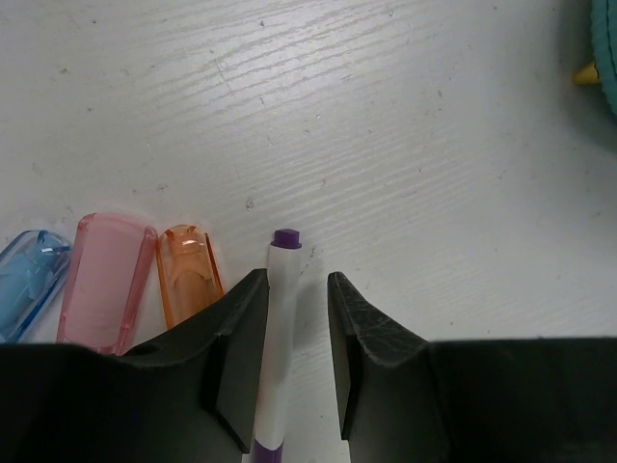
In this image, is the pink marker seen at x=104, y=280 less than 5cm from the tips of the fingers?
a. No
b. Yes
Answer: a.
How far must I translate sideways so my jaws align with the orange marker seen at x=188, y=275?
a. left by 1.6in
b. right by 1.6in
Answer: a.
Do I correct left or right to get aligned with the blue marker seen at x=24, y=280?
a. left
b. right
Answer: a.
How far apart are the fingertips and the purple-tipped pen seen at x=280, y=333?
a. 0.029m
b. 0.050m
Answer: a.
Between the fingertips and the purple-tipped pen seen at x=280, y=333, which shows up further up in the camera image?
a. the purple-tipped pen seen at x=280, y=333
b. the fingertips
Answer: b.
